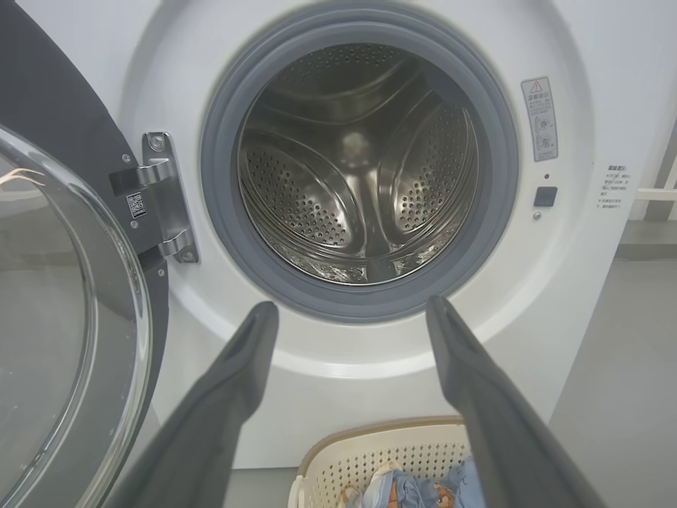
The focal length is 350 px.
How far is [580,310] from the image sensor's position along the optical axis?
1.310ft

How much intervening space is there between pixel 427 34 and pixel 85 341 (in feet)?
1.182

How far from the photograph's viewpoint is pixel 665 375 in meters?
0.674

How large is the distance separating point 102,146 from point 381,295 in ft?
1.017

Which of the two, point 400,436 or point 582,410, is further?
point 582,410

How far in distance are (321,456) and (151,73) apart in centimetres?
46.5

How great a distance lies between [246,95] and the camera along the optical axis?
30.3cm

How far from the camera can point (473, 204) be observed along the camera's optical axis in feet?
1.230

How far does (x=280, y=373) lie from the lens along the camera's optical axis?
443 millimetres

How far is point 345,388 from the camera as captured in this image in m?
0.459

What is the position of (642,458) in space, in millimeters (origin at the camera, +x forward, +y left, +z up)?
(532, -499, -339)

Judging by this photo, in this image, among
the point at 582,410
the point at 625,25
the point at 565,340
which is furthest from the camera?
the point at 582,410

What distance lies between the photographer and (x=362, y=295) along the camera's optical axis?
0.432 meters

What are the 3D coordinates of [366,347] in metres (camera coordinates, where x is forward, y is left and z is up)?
(0.448, -0.035, -0.120)

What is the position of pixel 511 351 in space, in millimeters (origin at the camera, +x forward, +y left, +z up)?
(430, -218, -124)

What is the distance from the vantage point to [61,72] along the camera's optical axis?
9.03 inches

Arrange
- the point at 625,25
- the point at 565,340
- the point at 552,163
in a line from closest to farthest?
the point at 625,25
the point at 552,163
the point at 565,340

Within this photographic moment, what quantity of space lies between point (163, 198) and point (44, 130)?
0.116 m

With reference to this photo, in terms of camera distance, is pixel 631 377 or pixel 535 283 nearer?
pixel 535 283

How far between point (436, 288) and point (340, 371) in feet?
0.540

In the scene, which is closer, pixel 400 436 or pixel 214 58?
pixel 214 58

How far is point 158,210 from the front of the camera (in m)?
0.325

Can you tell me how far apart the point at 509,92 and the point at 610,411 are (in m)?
0.645
